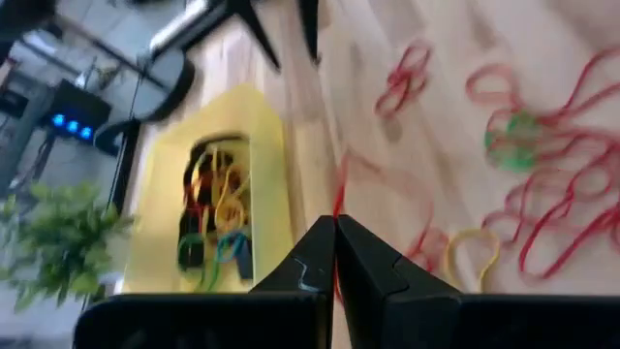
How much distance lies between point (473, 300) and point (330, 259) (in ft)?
0.131

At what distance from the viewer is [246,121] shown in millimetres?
398

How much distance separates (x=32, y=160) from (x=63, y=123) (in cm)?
64.4

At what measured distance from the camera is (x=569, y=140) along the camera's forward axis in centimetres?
21.4

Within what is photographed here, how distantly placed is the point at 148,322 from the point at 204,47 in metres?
0.665

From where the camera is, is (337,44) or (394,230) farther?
(337,44)

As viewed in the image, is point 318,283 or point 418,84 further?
point 418,84

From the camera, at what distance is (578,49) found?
23.4cm

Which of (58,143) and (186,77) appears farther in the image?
(58,143)

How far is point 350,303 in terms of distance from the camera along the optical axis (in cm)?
8.5

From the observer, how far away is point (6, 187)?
3.007 metres

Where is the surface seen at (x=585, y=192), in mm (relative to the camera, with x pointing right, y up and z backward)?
(173, -9, -197)

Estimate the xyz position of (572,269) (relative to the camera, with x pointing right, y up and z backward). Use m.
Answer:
(0.155, -0.055, -0.186)

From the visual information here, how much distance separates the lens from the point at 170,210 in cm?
40.3

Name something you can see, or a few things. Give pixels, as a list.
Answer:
- red band (339, 199)

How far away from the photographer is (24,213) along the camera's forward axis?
1.162 ft

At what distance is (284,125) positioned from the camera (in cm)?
38.7

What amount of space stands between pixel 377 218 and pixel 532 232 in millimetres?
110
